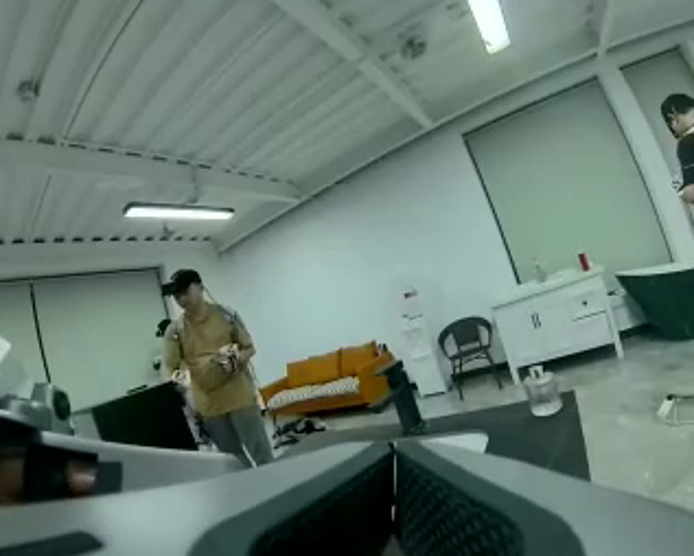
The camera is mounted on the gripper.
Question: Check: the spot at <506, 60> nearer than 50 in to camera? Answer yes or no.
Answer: no

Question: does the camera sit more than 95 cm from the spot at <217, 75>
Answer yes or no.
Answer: yes

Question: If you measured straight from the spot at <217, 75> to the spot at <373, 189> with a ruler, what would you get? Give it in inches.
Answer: Straight line: 87.8 in.

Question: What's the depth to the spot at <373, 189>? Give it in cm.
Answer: It's 390.9 cm away.

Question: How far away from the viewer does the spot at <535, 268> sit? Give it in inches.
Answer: Somewhere near 120.6 in.

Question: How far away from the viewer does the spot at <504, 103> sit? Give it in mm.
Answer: 3051 mm, roughly.

